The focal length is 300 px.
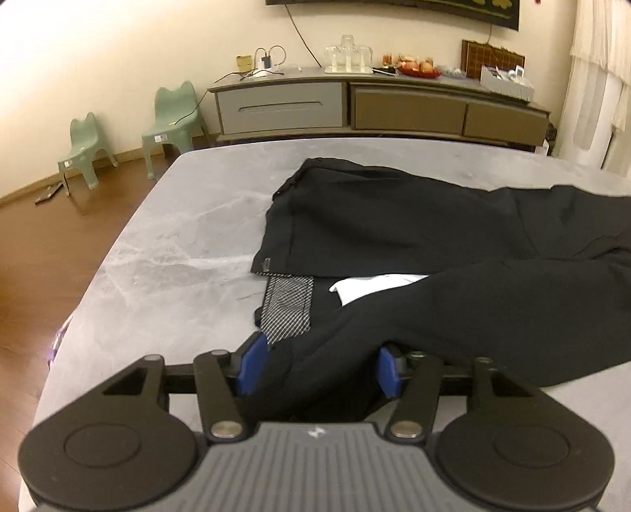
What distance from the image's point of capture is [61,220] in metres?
1.410

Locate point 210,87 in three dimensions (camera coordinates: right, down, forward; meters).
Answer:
(-0.532, -0.863, 1.305)

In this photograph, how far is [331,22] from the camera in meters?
1.310

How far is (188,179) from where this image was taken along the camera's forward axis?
0.485m

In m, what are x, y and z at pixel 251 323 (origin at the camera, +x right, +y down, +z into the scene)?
(-0.058, 0.061, 0.265)

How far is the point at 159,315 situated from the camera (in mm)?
275

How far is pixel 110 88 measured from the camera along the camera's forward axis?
146.6 cm

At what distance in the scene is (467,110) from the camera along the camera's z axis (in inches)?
49.28

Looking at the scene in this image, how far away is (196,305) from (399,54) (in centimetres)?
178.1

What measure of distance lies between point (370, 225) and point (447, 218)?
0.080 m

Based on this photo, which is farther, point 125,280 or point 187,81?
point 187,81

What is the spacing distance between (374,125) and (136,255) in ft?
4.262

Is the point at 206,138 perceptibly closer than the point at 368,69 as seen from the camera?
No

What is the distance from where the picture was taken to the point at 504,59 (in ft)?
4.247

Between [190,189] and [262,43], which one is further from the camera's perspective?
[262,43]

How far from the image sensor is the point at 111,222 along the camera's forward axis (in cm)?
131.0

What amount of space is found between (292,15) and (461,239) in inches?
66.52

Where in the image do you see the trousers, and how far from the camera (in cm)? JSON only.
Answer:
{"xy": [457, 246], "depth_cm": 25.9}
